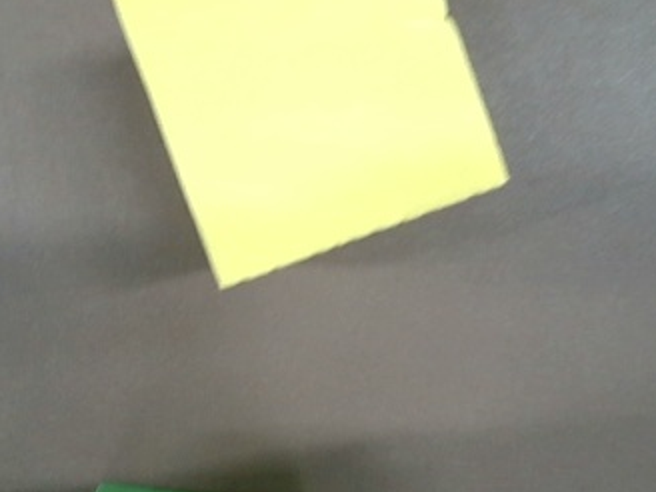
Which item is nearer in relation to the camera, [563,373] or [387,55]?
[387,55]

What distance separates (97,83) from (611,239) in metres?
0.15

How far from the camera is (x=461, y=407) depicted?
8.51 inches

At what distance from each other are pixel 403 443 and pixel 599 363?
5.9cm

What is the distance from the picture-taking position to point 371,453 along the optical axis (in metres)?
0.21

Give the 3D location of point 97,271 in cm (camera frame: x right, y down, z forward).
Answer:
(-6.2, 0.7, 20.7)

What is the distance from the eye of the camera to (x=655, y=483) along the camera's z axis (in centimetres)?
22.2

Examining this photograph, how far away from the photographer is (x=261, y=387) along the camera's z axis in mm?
211

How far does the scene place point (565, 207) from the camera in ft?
0.70

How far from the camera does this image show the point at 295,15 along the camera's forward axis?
14.8 centimetres

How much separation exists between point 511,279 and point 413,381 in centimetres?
3.9

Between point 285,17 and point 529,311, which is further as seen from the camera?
point 529,311

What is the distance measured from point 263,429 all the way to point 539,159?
106mm

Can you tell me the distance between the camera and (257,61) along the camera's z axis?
0.488ft

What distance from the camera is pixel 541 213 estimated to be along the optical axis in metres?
0.21

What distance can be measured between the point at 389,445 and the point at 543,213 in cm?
7.7

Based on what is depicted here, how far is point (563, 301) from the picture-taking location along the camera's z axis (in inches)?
8.52

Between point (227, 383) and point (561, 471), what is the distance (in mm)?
97

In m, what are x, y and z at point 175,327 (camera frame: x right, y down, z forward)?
(-0.041, 0.022, 0.208)

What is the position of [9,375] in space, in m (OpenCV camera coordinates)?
(-0.087, 0.035, 0.207)

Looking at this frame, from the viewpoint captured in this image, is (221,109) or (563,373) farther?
(563,373)
